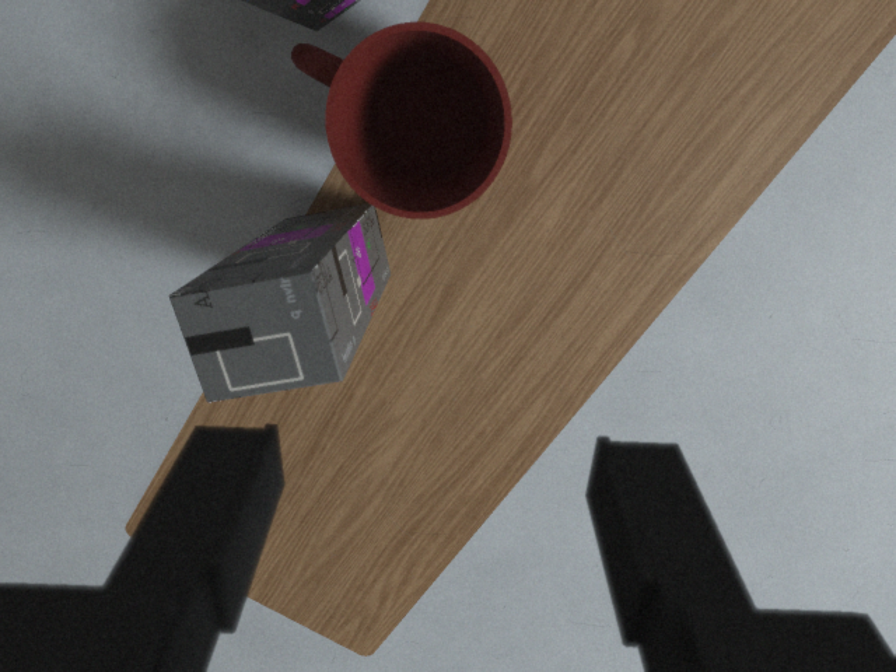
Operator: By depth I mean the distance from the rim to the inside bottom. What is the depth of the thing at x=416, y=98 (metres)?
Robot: 0.092
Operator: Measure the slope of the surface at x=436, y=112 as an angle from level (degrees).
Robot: 0
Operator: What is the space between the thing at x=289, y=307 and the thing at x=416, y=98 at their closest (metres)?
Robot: 0.019
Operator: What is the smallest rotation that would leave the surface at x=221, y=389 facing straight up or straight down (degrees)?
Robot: 0
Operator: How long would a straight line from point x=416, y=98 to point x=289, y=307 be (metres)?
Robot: 0.162
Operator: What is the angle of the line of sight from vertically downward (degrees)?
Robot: 21
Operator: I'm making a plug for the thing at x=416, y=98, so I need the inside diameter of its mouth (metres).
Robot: 0.067
